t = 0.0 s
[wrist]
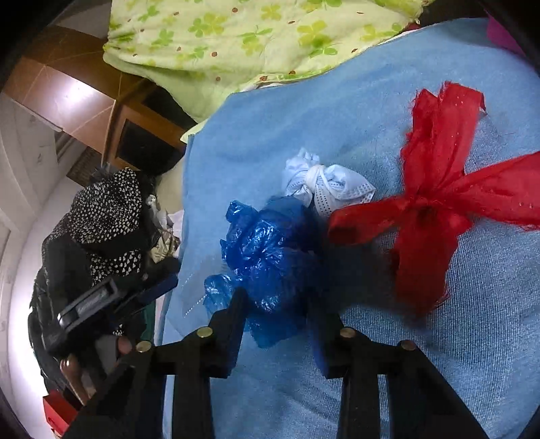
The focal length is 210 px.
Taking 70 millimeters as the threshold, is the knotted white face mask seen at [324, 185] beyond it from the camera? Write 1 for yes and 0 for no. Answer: 1
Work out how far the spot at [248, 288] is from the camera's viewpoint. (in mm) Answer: The depth is 119 millimeters.
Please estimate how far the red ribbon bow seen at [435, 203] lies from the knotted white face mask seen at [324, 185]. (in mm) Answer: That's roughly 76 millimeters.
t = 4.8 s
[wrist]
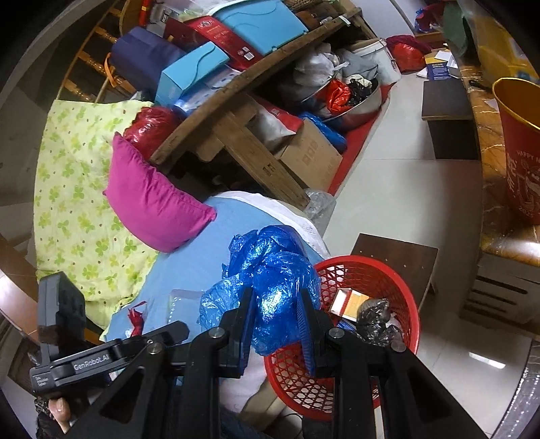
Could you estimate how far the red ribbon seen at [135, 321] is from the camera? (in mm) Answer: Its depth is about 572 millimeters.
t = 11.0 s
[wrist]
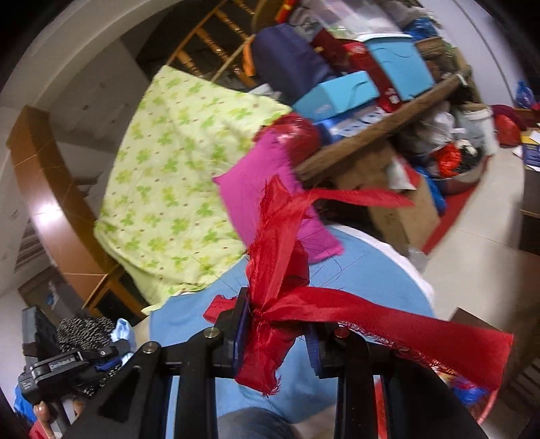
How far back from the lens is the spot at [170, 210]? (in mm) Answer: Approximately 1196 millimeters.
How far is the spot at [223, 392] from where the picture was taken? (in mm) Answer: 378 millimeters or so.
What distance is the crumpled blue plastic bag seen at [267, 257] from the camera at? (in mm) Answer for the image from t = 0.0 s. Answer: 118 millimeters, roughly.
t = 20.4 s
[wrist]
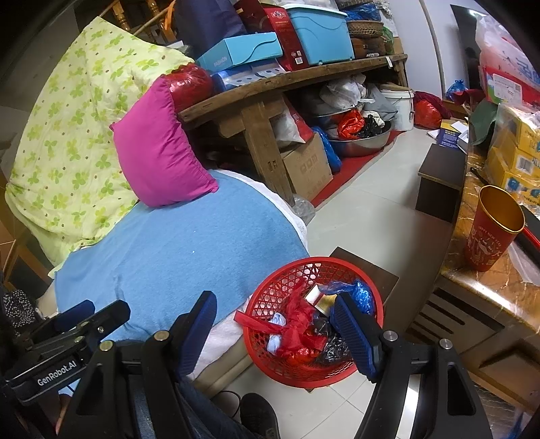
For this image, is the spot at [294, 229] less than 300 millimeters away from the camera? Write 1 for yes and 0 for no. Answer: 0
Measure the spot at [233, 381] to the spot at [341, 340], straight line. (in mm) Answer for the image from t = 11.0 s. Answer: Straight line: 451 millimeters.
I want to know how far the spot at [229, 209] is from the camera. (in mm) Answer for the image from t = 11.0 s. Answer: I'd estimate 696 millimeters.
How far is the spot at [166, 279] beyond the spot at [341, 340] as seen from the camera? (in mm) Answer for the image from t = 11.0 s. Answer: 1170 millimeters, approximately.
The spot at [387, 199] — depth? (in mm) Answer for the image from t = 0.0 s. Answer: It's 100 millimeters away.
